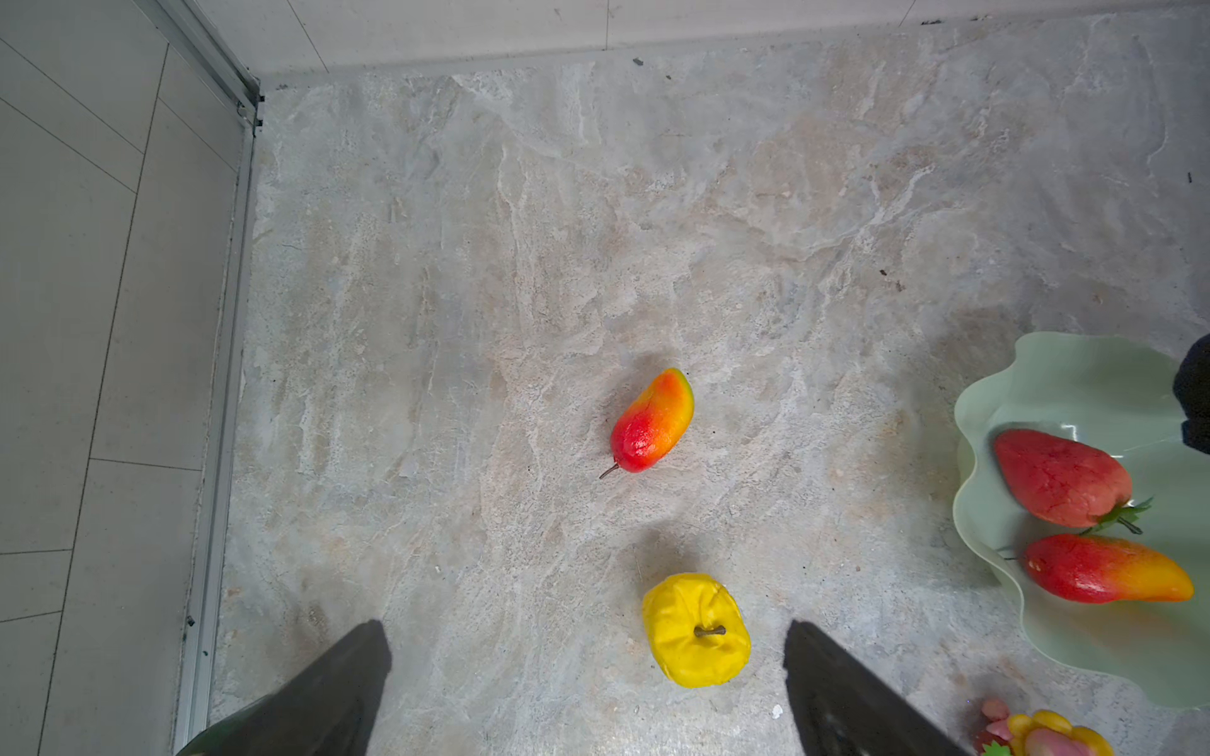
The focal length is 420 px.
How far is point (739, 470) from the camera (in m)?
0.342
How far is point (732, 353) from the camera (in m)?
0.363
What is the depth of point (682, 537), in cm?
33.0
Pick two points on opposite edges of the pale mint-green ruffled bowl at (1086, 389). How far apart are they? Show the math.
Physical size ~ 22.5 cm
Opposite edges: (1081, 336), (1081, 668)
Apparent size = 668 - 336 = 332 px
